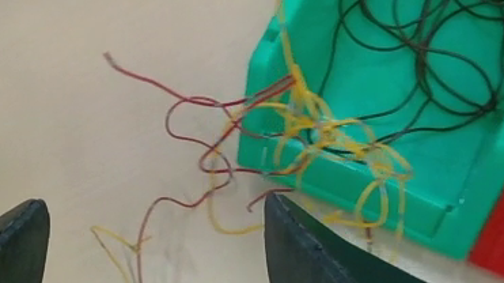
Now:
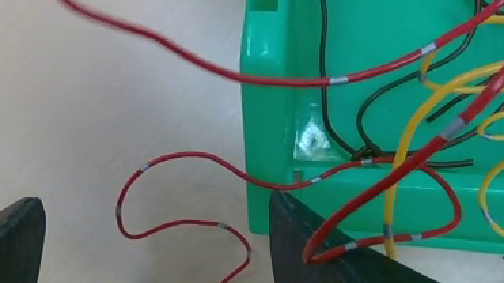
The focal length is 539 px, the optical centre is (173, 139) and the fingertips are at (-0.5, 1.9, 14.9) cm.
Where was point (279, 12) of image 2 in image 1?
[271, 46]
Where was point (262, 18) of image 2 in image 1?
[265, 45]
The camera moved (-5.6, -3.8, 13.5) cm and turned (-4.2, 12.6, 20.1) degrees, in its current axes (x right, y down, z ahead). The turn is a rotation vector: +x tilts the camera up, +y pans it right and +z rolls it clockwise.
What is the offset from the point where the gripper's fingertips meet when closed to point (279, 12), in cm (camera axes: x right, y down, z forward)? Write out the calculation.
Match in image 1: (271, 46)
Lens distortion: small
With the camera's turn undone = (271, 46) rotated by (4.2, -12.6, -20.1) degrees = (109, -1)
Shift in x = 109 - 279 = -170 px
Pixels from centre = 109 - 173 = -64 px
Depth = (focal length × move right - pixels from centre × move ahead) / shift = (539 × (-5.6) - (-64) × 13.5) / (-170) = (-3018.4 - (-864)) / (-170) = -2154.4 / (-170) = 12.7 cm
Right of the camera = (x - centre x) × depth / focal length = (279 - 173) × 12.7 / 539 = 2.5 cm
Down from the camera = (y - centre y) × depth / focal length = (12 - 139) × 12.7 / 539 = -3.0 cm
From the fingertips = (right, down, depth) - fingertips = (2.5, -3.0, 12.7) - (-0.5, 1.9, 14.9) = (3.0, -4.9, -2.2) cm
Would the fingertips close on that exact spot? no
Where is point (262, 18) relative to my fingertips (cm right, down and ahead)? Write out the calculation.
Match in image 1: (265, 45)
Lens distortion: small
With the camera's turn undone = (265, 45) rotated by (4.2, -12.6, -20.1) degrees = (103, -1)
Shift in x = 103 - 262 = -159 px
Pixels from centre = 103 - 173 = -70 px
Depth = (focal length × move right - pixels from centre × move ahead) / shift = (539 × (-5.6) - (-70) × 13.5) / (-159) = (-3018.4 - (-945)) / (-159) = -2073.4 / (-159) = 13.0 cm
Right of the camera = (x - centre x) × depth / focal length = (262 - 173) × 13.0 / 539 = 2.1 cm
Down from the camera = (y - centre y) × depth / focal length = (18 - 139) × 13.0 / 539 = -2.9 cm
From the fingertips = (right, down, depth) - fingertips = (2.1, -2.9, 13.0) - (-0.5, 1.9, 14.9) = (2.6, -4.8, -1.9) cm
Would the fingertips close on that exact spot? no
